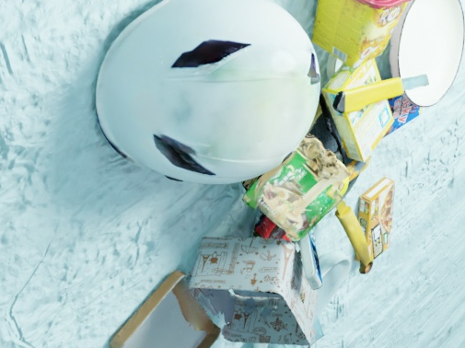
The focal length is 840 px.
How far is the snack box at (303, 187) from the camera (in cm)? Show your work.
Edge pixels: (259, 234), (344, 164)
Physical size across the line of sight: about 13.9 cm
Size in the image = sqrt((344 - 259)^2 + (234 - 164)^2) = 110 px
Distance from the camera = focal length * physical size / size in the image = 840 * 13.9 / 110 = 106.1 cm
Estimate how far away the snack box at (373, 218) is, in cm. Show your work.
Edge pixels: (379, 180), (373, 259)
Physical size across the line of sight: about 13.9 cm
Size in the image = sqrt((379 - 373)^2 + (259 - 180)^2) = 79 px
Distance from the camera = focal length * physical size / size in the image = 840 * 13.9 / 79 = 147.8 cm
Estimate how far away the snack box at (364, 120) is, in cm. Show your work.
Edge pixels: (341, 70), (369, 158)
Physical size across the line of sight: about 12.8 cm
Size in the image = sqrt((369 - 341)^2 + (158 - 70)^2) = 92 px
Distance from the camera = focal length * physical size / size in the image = 840 * 12.8 / 92 = 116.9 cm
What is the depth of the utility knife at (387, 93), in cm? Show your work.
Edge pixels: (332, 105), (428, 79)
Physical size across the line of sight: about 13.7 cm
Size in the image = sqrt((428 - 332)^2 + (105 - 79)^2) = 99 px
Distance from the camera = focal length * physical size / size in the image = 840 * 13.7 / 99 = 116.2 cm
